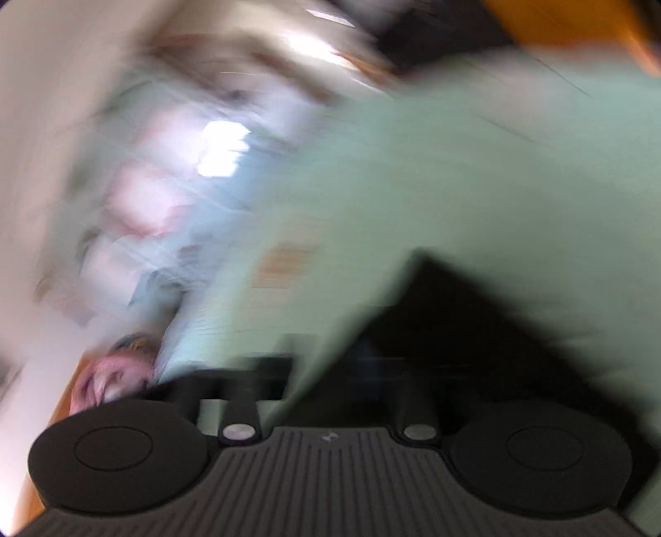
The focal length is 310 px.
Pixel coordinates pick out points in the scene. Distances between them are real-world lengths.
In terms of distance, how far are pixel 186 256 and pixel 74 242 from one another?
1.23 meters

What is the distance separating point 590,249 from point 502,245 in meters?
0.05

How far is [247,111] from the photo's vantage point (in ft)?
6.80

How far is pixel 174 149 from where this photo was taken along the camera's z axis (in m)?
2.08

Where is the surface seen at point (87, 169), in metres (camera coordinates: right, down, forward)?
(-2.119, -0.882, 1.930)

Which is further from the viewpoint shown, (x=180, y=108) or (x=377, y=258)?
(x=180, y=108)

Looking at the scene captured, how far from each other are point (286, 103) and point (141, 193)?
1.39m

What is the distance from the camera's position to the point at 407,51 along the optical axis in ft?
3.66

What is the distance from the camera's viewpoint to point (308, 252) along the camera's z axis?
370mm

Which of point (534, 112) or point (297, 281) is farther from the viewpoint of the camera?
point (297, 281)

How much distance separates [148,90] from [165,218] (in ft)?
3.61

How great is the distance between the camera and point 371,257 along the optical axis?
0.23 meters

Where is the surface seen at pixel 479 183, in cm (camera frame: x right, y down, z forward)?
(8.4, -5.1, 15.9)

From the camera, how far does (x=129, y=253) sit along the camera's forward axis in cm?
231.9

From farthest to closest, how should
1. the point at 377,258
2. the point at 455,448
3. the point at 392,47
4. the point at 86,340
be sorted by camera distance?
1. the point at 86,340
2. the point at 392,47
3. the point at 377,258
4. the point at 455,448

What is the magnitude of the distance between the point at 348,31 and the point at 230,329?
94.87 inches

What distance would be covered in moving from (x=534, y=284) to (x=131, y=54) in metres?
2.92

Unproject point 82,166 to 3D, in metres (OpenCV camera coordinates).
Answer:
(-2.169, -0.908, 1.908)

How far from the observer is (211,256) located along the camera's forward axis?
2485 mm

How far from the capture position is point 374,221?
257 mm

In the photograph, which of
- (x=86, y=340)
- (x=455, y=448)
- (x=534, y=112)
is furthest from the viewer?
(x=86, y=340)

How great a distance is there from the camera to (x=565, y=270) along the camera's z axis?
90 mm

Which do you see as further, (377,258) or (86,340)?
(86,340)
